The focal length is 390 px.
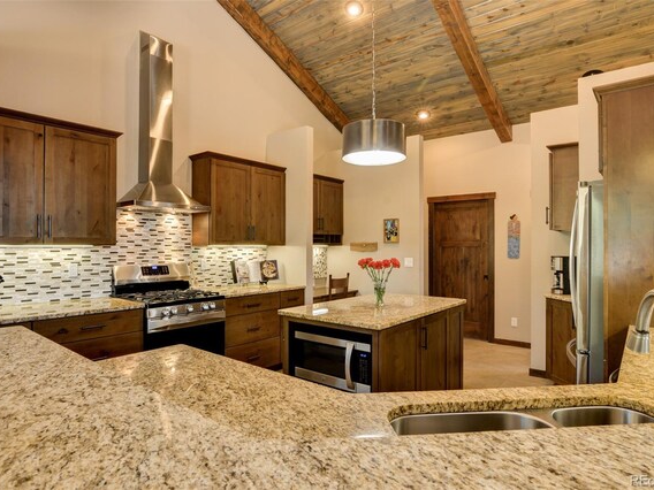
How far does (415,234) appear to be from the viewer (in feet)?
16.5

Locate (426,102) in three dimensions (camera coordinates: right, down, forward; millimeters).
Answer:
(1446, -2059, 5560)

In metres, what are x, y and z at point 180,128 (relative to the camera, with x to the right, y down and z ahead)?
(-1.63, -1.30, 4.35)

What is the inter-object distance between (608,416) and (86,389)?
144cm

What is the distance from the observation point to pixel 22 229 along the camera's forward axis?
292 cm

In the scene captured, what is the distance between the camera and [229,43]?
4875 mm

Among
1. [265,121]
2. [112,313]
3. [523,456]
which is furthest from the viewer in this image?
[265,121]

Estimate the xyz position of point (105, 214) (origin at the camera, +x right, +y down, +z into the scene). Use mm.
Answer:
(-1905, -263, 3374)

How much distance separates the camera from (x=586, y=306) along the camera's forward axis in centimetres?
266

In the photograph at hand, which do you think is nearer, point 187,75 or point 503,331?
point 187,75

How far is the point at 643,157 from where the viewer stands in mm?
2110

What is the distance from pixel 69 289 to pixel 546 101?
5843 millimetres

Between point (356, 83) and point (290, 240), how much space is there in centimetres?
255

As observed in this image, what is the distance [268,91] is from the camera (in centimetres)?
536

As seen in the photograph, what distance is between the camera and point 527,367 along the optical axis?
453cm

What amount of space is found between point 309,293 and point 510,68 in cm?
367

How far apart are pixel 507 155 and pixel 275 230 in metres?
3.58

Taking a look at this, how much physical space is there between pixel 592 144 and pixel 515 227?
2.26 metres

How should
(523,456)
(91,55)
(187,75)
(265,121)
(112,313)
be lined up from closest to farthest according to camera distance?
(523,456), (112,313), (91,55), (187,75), (265,121)

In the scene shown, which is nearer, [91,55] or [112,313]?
[112,313]

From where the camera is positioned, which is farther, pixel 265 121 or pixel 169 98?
pixel 265 121

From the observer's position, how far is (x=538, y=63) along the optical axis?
14.7 ft

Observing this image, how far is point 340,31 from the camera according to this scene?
15.8 feet
